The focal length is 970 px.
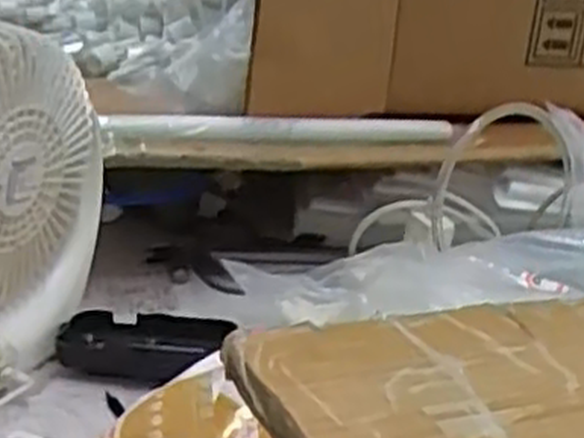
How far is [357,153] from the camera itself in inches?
30.58

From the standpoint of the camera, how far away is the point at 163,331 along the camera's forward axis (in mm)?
633

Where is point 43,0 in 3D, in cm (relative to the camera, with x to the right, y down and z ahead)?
(-29.9, -26.3, 117.8)

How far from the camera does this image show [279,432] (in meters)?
0.316

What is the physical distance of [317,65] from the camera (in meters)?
0.799

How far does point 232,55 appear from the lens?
0.741 metres

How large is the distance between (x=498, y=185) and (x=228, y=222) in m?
0.253

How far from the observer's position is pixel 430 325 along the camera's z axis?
1.304ft

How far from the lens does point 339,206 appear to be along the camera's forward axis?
0.907 meters

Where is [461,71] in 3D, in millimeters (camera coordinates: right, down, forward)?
(166, -143, 937)

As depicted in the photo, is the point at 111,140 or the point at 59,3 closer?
the point at 111,140

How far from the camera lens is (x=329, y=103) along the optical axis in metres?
0.846

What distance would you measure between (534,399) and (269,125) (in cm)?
44.6

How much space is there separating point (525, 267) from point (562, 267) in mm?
24

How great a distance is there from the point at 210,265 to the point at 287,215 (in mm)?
121

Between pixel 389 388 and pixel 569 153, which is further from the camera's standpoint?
pixel 569 153

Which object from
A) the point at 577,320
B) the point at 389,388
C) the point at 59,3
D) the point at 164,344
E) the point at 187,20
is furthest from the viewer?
the point at 59,3

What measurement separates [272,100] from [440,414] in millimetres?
494

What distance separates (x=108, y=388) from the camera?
0.606m

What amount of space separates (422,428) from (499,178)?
558mm

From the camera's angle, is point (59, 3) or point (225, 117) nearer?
point (225, 117)

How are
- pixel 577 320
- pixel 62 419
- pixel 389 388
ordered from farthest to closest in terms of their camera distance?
pixel 62 419, pixel 577 320, pixel 389 388

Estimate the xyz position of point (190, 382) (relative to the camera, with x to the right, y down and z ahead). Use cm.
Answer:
(-5.1, 8.2, 49.0)
